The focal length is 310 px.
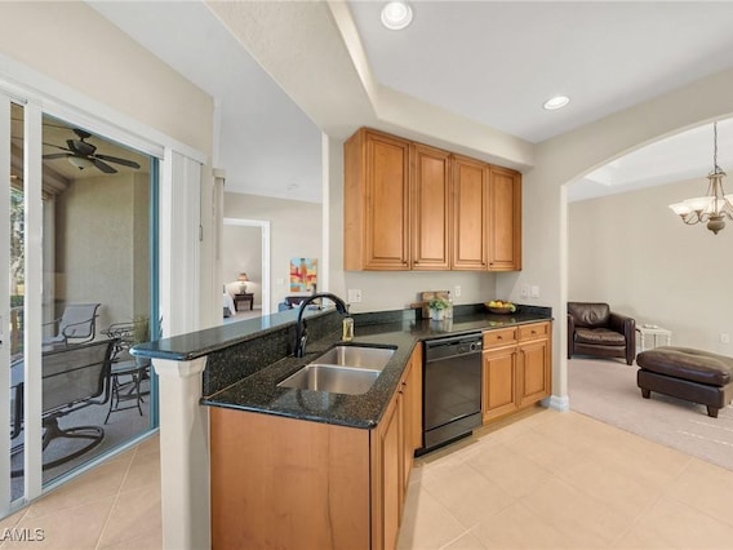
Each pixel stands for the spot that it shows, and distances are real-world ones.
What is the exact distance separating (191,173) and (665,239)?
250 inches

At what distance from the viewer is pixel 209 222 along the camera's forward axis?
270 centimetres

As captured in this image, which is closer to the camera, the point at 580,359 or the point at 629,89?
the point at 629,89

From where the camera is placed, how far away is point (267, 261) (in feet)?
19.1

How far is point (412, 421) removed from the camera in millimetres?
2029

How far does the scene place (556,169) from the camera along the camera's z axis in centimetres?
305

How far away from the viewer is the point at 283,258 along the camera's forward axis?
595cm

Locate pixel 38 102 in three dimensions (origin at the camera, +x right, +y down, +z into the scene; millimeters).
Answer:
(-1788, -938, 1688)

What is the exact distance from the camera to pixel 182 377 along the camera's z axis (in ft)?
3.56

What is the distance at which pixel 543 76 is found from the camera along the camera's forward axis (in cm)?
216

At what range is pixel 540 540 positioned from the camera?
1561mm

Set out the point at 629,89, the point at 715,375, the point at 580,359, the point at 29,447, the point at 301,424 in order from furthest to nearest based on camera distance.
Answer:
the point at 580,359, the point at 715,375, the point at 629,89, the point at 29,447, the point at 301,424

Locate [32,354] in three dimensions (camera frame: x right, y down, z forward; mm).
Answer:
(-1856, 442, 1725)

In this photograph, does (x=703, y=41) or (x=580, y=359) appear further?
(x=580, y=359)

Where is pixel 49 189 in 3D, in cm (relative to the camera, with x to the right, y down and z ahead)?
(-193, -52, 189)

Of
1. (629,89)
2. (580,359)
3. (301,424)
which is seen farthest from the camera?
(580,359)

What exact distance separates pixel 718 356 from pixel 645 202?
2753mm

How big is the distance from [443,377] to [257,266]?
887 cm

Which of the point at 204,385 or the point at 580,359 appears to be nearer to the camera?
the point at 204,385

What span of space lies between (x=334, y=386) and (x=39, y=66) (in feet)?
7.56

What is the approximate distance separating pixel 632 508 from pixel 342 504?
1.87 m

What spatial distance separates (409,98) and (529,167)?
1624 millimetres

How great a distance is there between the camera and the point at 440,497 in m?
1.85
